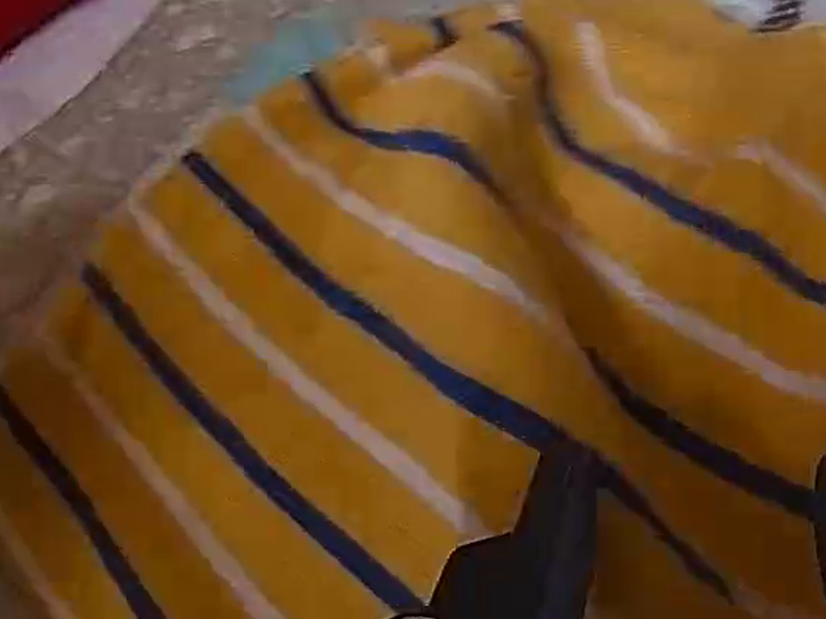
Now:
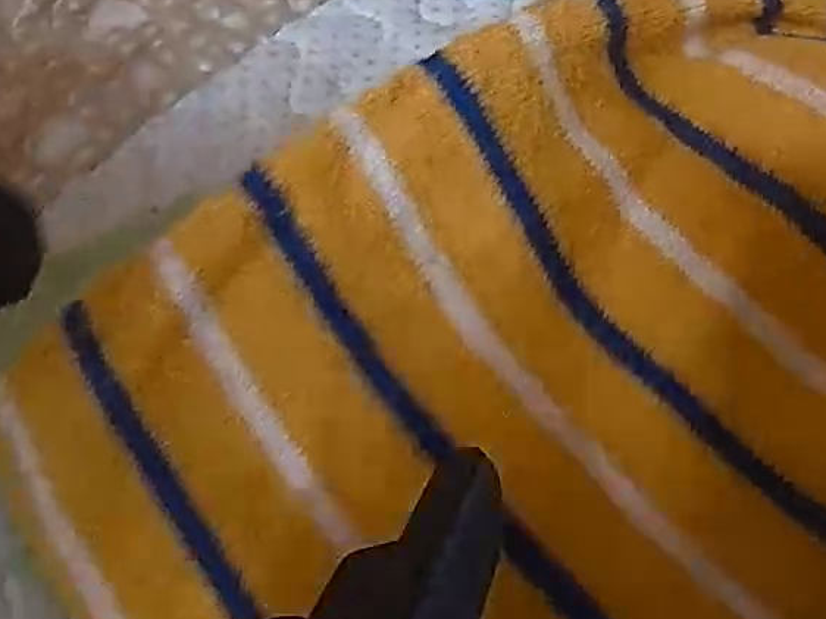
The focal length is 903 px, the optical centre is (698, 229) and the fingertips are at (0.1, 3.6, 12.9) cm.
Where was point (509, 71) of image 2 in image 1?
[236, 144]
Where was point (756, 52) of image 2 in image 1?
[431, 68]
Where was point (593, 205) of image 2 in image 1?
[310, 213]
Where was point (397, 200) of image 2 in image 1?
[175, 255]
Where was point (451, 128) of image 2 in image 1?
[202, 195]
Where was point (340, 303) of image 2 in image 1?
[148, 338]
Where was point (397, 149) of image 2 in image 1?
[170, 222]
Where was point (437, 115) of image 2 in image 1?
[192, 189]
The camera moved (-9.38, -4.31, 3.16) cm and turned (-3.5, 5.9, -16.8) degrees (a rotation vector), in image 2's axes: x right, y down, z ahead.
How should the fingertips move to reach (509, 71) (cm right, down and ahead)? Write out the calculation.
In image 1: (236, 144)
Lens distortion: too large to triangulate
Depth by eye ~ 17.4 cm
Right of the camera = (x - centre x) * depth / focal length = (509 - 698) * 17.4 / 903 = -3.6 cm
Down from the camera = (y - centre y) * depth / focal length = (71 - 229) * 17.4 / 903 = -3.0 cm
Offset = (right, down, depth) - fingertips = (-3.6, -3.0, 17.4) - (0.1, 3.6, 12.9) = (-3.7, -6.6, 4.5) cm
Between the fingers? no
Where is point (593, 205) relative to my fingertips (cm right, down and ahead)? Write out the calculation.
In image 1: (310, 213)
Lens distortion: too large to triangulate
Depth by eye ~ 16.8 cm
Right of the camera = (x - centre x) * depth / focal length = (593 - 698) * 16.8 / 903 = -2.0 cm
Down from the camera = (y - centre y) * depth / focal length = (205 - 229) * 16.8 / 903 = -0.4 cm
Offset = (right, down, depth) - fingertips = (-2.0, -0.4, 16.8) - (0.1, 3.6, 12.9) = (-2.1, -4.0, 3.9) cm
Between the fingers? no
